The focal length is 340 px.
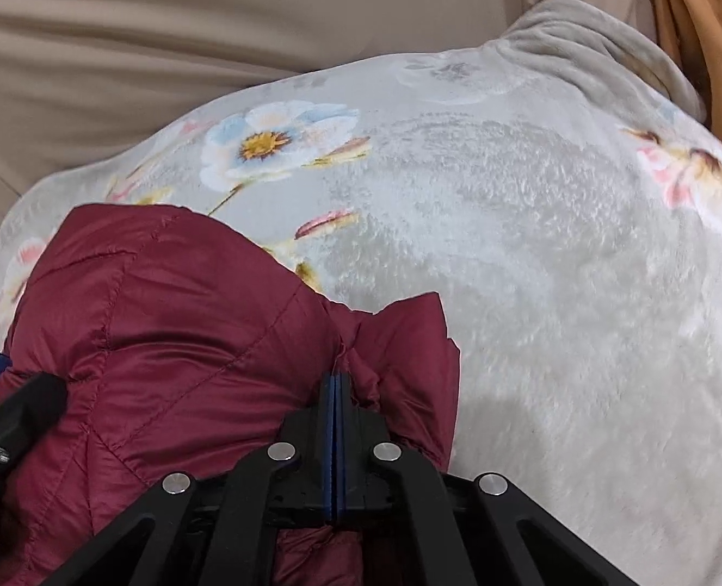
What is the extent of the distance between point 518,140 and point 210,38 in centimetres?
41.3

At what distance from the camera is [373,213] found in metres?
0.221

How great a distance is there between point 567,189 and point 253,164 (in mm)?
269

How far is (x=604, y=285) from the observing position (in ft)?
0.470

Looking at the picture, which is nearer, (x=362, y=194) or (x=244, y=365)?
(x=244, y=365)

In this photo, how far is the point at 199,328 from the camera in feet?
0.326

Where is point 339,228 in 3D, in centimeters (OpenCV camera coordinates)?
(-1.4, -4.2, 21.8)

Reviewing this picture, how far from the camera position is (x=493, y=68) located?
0.320 metres

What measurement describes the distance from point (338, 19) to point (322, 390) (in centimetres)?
48.5

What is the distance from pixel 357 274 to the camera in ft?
0.611

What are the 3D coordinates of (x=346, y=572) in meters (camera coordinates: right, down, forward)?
(-0.003, 0.078, 0.070)

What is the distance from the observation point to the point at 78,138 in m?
0.377

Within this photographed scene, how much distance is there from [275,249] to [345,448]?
0.546 ft

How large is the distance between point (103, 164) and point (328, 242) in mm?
520

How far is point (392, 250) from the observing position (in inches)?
7.59

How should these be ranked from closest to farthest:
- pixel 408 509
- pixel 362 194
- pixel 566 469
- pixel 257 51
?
pixel 408 509 < pixel 566 469 < pixel 362 194 < pixel 257 51

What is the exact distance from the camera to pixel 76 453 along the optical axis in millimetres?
69

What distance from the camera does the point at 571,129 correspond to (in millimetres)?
245

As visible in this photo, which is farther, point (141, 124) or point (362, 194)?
point (141, 124)

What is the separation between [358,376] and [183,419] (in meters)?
0.062

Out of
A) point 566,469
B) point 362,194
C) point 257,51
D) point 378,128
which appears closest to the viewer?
point 566,469

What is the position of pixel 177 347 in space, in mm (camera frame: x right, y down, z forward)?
(-58, 17, 94)

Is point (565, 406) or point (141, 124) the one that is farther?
point (141, 124)
